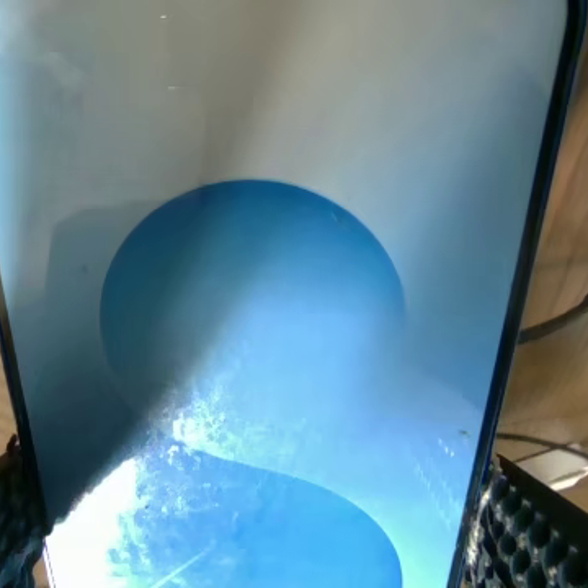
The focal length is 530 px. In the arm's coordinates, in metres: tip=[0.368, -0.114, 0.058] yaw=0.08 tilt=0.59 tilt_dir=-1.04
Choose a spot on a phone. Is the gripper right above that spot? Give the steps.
Phone: pixel (258, 165)
Where the gripper would land: (252, 482)
Gap right in the image ≈ 0.007 m
Gap up in the image ≈ 0.053 m
Image right, in the arm's axes = (cos(yaw), sin(yaw)) = (cos(0.08), sin(0.08)) = (0.997, 0.080)
Image up, in the arm's axes = (-sin(yaw), cos(yaw)) = (-0.080, 0.997)
Move = gap right × image right + gap up × image up = 0.007 × (0.997, 0.080) + 0.053 × (-0.080, 0.997) = (0.003, 0.053) m
New position = tip + move = (0.368, -0.114) + (0.003, 0.053) = (0.371, -0.061) m
Distance to move = √(0.003² + 0.053²) = 0.053 m
Lined up (within 0.02 m)? 0.053 ≥ 0.02, so no
